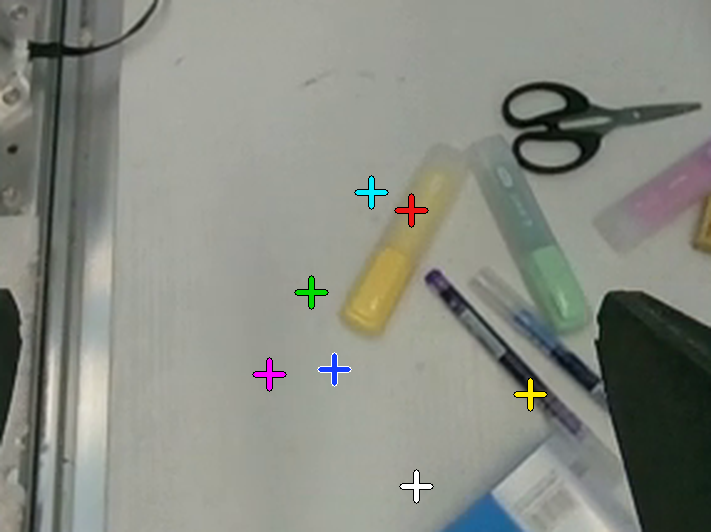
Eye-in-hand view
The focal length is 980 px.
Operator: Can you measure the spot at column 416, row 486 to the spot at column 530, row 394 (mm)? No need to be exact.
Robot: 75 mm
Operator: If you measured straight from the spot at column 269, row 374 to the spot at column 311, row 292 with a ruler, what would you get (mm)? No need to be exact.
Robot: 50 mm
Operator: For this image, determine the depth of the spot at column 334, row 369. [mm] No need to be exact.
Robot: 518 mm
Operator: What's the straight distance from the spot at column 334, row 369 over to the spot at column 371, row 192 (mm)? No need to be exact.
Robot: 103 mm
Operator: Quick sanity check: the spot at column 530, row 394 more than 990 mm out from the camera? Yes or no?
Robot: no
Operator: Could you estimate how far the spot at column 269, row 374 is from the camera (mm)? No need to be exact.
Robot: 517 mm
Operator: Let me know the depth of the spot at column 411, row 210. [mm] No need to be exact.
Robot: 538 mm
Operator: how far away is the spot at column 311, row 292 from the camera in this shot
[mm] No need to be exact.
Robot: 533 mm
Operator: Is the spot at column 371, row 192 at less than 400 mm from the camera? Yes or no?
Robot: no
